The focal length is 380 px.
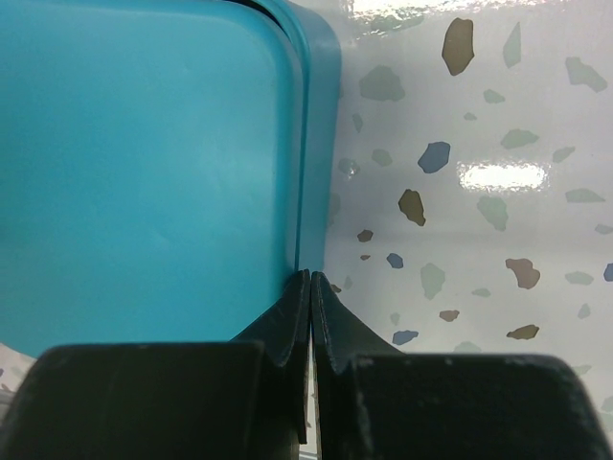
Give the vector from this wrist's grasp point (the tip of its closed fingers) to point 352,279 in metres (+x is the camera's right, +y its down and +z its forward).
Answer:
(0.023, 0.006, 0.059)

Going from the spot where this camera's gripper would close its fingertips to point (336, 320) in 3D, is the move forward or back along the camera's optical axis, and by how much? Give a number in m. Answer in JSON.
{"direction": "back", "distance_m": 0.056}

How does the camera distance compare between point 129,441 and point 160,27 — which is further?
point 160,27

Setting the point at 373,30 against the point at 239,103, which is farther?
the point at 373,30

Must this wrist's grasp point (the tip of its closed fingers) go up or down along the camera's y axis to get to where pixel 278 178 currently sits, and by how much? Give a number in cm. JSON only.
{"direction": "up", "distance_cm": 3.5}

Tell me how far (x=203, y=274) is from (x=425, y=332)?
0.431 feet

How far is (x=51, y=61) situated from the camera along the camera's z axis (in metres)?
0.12

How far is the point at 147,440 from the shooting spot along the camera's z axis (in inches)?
1.14

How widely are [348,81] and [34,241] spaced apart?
0.16m

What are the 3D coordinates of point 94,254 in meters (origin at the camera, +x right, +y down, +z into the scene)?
(-0.092, 0.008, 0.156)

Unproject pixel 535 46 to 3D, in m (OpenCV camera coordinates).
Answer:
(0.086, -0.074, 0.145)

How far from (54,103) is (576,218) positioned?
0.708 feet

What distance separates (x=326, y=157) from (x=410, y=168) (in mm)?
42

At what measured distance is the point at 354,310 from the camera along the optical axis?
21.7 cm

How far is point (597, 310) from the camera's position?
0.18 meters

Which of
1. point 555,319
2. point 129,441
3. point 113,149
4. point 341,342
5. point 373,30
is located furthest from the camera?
point 555,319

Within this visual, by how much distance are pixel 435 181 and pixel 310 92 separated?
0.08 metres

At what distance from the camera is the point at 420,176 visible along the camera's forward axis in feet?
0.58

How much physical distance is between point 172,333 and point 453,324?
0.14m

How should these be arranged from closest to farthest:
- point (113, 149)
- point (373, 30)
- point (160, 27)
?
1. point (160, 27)
2. point (113, 149)
3. point (373, 30)

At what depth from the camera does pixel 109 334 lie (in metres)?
0.17

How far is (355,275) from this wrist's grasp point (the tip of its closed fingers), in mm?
63

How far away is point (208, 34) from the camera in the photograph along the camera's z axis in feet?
0.34

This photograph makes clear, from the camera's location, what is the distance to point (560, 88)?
14.8 centimetres

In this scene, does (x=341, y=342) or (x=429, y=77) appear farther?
(x=429, y=77)

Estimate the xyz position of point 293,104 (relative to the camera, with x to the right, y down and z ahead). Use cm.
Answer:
(-0.6, -3.7, 10.8)

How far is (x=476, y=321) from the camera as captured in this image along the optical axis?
0.20m
